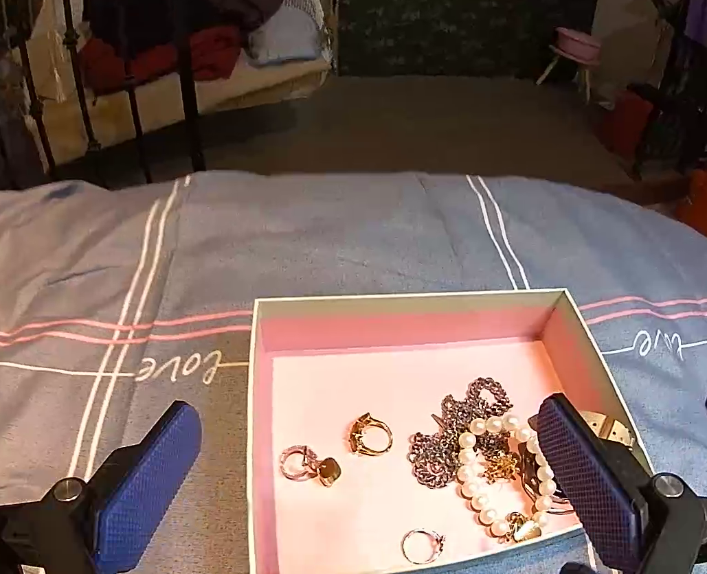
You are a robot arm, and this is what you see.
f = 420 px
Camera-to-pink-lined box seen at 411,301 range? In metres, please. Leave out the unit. 0.246
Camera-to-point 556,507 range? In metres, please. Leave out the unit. 0.197
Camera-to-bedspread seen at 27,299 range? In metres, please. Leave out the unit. 0.302
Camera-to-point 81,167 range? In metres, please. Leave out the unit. 1.146
